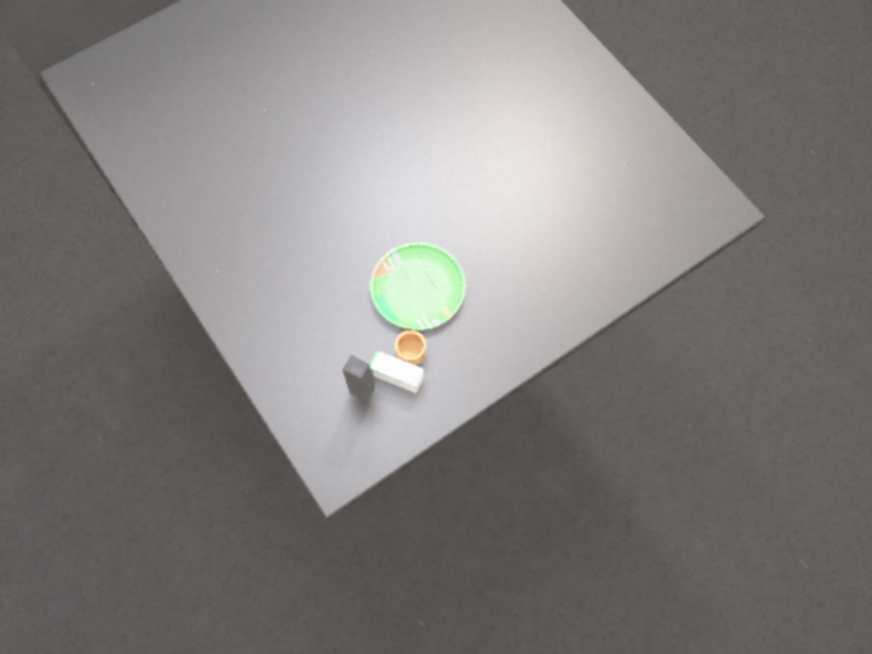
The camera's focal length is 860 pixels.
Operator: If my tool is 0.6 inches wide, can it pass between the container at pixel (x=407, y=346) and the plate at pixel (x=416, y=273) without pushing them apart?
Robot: No
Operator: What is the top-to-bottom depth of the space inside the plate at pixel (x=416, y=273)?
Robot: Around 0.4 inches
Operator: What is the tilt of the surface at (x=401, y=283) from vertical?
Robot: Around 90°
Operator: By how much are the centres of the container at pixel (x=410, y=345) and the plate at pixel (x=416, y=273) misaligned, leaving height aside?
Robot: Around 3.7 inches
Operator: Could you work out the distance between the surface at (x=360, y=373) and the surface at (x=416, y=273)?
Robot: Around 8.5 inches
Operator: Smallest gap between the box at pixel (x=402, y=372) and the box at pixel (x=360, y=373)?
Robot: Around 0.6 inches
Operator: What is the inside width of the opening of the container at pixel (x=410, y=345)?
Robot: Around 1.4 inches
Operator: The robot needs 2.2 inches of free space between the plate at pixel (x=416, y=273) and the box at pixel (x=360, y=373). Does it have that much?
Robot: Yes
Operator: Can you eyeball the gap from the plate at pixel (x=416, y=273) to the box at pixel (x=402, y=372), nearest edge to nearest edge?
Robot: Around 2.0 inches
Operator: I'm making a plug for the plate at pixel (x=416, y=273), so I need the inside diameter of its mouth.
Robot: Around 4.9 inches
